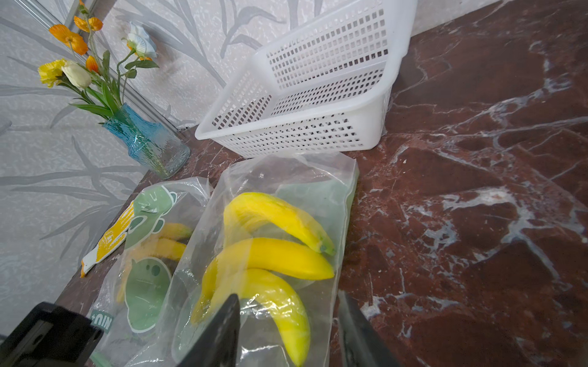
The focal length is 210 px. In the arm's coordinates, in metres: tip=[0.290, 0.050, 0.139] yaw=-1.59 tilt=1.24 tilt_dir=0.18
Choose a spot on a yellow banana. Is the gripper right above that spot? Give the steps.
Yellow banana: at (254, 209)
Where the gripper would land: (364, 340)
Error right in the picture ≈ -0.093 m
Error up in the picture ≈ 0.125 m
Picture right, in the arm's axes = (cos(yaw), sin(yaw)) = (cos(-1.59), sin(-1.59)) = (-0.019, -1.000)
Picture up, in the arm's axes = (-sin(yaw), cos(yaw)) = (1.000, -0.019)
Move = error right · picture right + error up · picture up = -0.093 · (-0.019, -1.000) + 0.125 · (1.000, -0.019) = (0.127, 0.091) m
Goal = tip + move = (0.290, 0.050) + (0.127, 0.091) = (0.417, 0.141) m
Distance to move = √(0.127² + 0.091²) = 0.156 m
Lined up (within 0.02 m)? 0.156 ≥ 0.02, so no
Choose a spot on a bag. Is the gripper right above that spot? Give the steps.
Bag: at (168, 205)
Where the gripper would land: (364, 340)
Error right in the picture ≈ -0.331 m
Error up in the picture ≈ 0.223 m
Picture right, in the arm's axes = (cos(yaw), sin(yaw)) = (cos(-1.59), sin(-1.59)) = (-0.019, -1.000)
Picture up, in the arm's axes = (-sin(yaw), cos(yaw)) = (1.000, -0.019)
Move = error right · picture right + error up · picture up = -0.331 · (-0.019, -1.000) + 0.223 · (1.000, -0.019) = (0.229, 0.327) m
Goal = tip + move = (0.290, 0.050) + (0.229, 0.327) = (0.519, 0.377) m
Distance to move = √(0.229² + 0.327²) = 0.399 m
Lined up (within 0.02 m)? 0.399 ≥ 0.02, so no
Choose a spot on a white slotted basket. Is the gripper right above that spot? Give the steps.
White slotted basket: at (307, 96)
Where the gripper would land: (364, 340)
Error right in the picture ≈ -0.024 m
Error up in the picture ≈ 0.412 m
Picture right, in the arm's axes = (cos(yaw), sin(yaw)) = (cos(-1.59), sin(-1.59)) = (-0.019, -1.000)
Picture up, in the arm's axes = (-sin(yaw), cos(yaw)) = (1.000, -0.019)
Move = error right · picture right + error up · picture up = -0.024 · (-0.019, -1.000) + 0.412 · (1.000, -0.019) = (0.412, 0.016) m
Goal = tip + move = (0.290, 0.050) + (0.412, 0.016) = (0.702, 0.066) m
Distance to move = √(0.412² + 0.016²) = 0.412 m
Lined up (within 0.02 m)? 0.412 ≥ 0.02, so no
